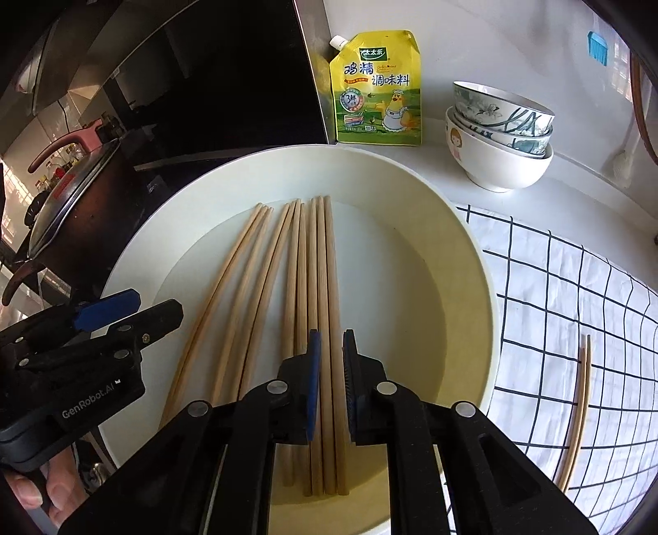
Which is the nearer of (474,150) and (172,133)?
(474,150)

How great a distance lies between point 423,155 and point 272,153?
0.21 m

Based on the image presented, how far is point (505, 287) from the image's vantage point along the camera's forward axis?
7.16 inches

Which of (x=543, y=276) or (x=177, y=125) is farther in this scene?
(x=177, y=125)

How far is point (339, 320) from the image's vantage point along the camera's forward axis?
170 mm

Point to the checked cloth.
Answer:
(576, 288)

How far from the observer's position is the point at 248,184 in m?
0.23

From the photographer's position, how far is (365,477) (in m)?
0.12

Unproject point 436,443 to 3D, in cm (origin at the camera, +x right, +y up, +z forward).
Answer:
(3.4, -5.2, 6.3)

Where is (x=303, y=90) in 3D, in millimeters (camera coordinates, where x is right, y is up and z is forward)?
(-34, 239, 251)

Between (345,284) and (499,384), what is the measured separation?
0.14m

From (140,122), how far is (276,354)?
1.973 feet

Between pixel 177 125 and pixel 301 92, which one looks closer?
pixel 301 92

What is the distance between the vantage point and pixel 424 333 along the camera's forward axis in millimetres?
157

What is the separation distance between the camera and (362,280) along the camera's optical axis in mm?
184

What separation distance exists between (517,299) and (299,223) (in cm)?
20.6

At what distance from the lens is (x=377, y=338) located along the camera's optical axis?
0.16 metres

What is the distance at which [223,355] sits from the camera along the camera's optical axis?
0.17 meters
